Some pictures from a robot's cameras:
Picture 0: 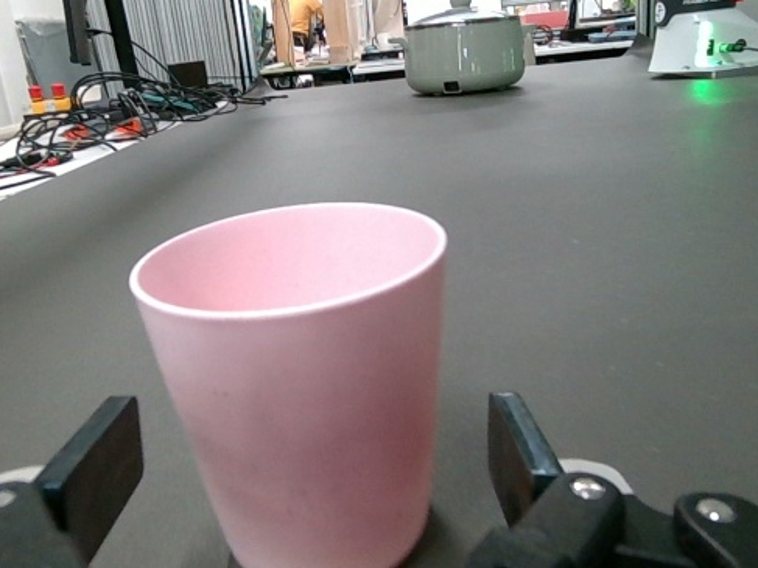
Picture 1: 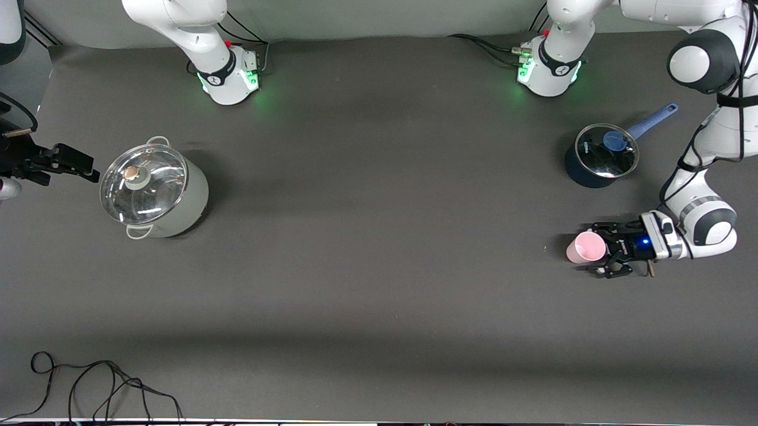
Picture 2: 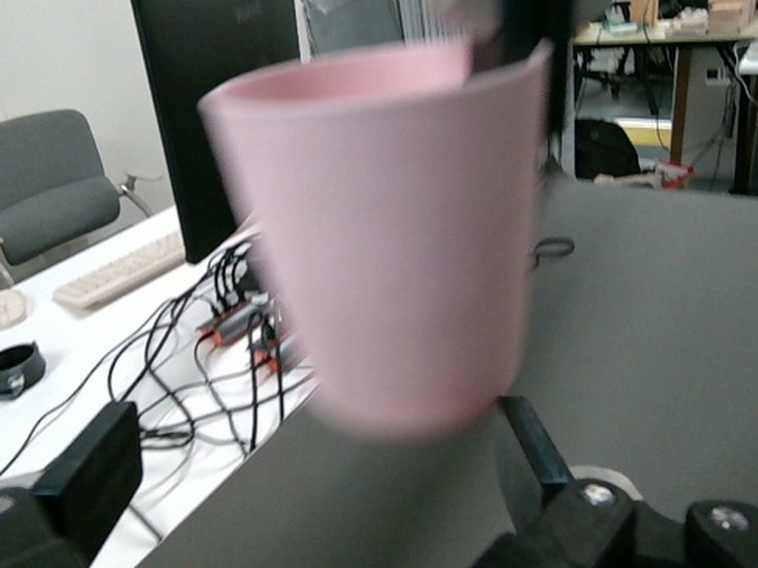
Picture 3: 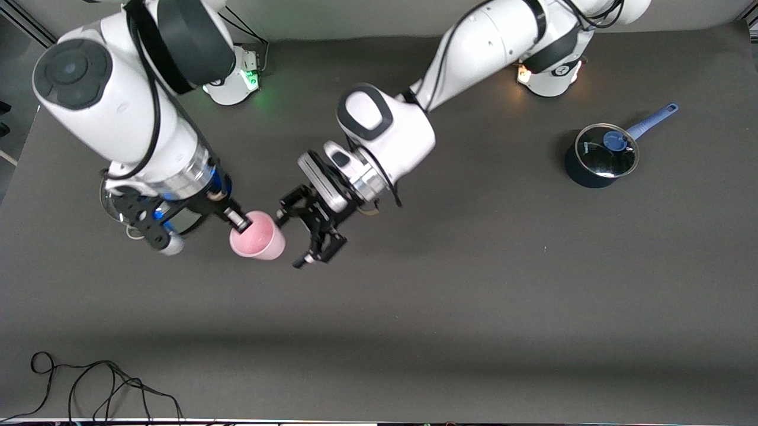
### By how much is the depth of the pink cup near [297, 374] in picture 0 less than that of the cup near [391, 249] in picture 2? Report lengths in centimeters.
3.8

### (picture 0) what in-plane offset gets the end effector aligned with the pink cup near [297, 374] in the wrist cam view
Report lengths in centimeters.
0.1 left / 3.4 up

